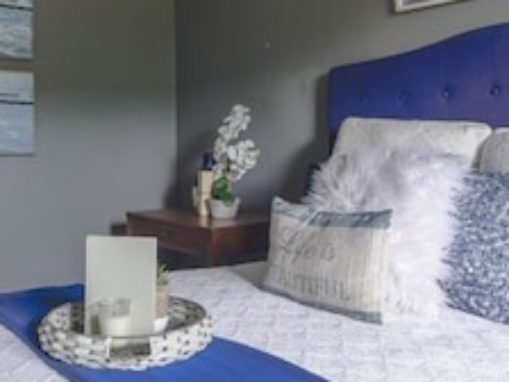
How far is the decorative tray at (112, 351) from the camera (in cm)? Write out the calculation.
Opposite edges: (38, 341), (213, 330)
True size ~ 35.6 cm
Apparent size = sqrt((213 - 38)**2 + (341 - 330)**2) = 175 px
Focal length ~ 620 px
Depth = focal length * true size / apparent size = 620 * 35.6 / 175 = 126.1 cm
